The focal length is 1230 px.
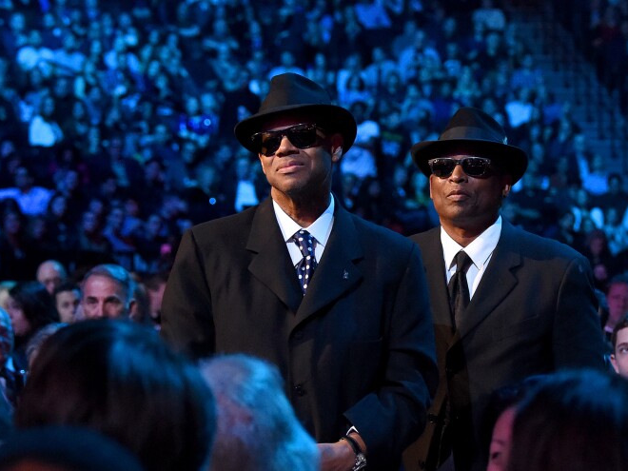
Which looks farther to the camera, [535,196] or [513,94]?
[513,94]

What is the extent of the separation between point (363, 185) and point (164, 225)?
2574 millimetres

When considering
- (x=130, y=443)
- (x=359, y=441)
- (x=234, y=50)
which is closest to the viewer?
(x=130, y=443)

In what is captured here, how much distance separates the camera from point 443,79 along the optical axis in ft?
61.0

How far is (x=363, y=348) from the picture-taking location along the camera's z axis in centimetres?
391

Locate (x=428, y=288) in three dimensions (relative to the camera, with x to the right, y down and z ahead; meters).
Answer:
(0.43, 0.20, 4.57)

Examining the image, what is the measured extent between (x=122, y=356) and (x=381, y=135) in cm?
1469

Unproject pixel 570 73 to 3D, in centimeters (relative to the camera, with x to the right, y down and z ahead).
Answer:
(456, -288, 2189)

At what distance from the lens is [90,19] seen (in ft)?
60.1

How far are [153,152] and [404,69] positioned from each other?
5.16 metres

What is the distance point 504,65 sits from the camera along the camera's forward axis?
64.8ft

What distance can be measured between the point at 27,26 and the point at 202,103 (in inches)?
116

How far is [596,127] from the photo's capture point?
68.4 feet

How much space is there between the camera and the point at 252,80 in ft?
57.4

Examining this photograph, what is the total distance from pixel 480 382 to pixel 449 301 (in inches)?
15.3

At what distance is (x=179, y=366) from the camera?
2.02 m

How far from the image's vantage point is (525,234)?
4931mm

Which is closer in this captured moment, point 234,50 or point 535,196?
point 535,196

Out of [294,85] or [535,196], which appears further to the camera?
[535,196]

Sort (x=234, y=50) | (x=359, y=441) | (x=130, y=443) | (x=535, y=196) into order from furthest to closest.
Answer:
(x=234, y=50)
(x=535, y=196)
(x=359, y=441)
(x=130, y=443)

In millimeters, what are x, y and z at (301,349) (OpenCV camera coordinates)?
(-40, 360, 3887)

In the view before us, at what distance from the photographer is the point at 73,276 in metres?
10.3

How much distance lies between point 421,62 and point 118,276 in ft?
38.9
